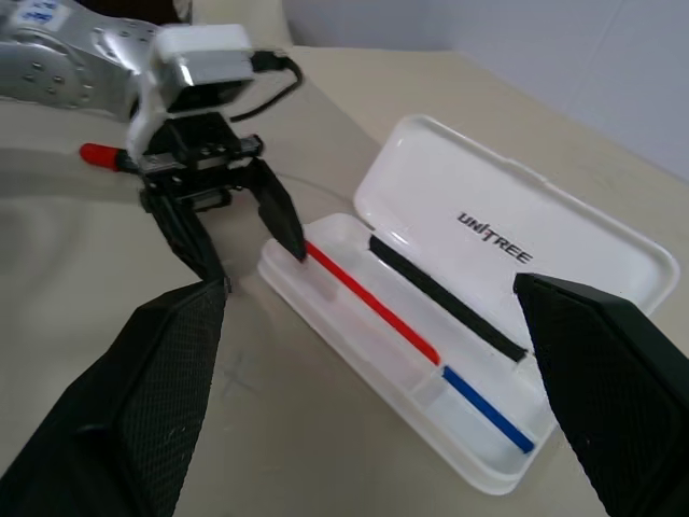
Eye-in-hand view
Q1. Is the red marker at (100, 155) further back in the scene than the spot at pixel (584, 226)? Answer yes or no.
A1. yes

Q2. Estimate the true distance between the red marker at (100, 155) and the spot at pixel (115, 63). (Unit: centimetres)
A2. 11.1 cm or so.

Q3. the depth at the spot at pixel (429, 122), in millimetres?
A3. Roughly 300 mm from the viewpoint.

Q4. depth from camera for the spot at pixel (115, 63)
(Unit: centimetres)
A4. That's 25.9 cm.

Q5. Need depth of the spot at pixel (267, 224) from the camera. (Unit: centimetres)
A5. It's about 27.6 cm away.

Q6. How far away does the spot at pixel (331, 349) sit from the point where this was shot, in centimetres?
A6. About 25.2 cm from the camera.

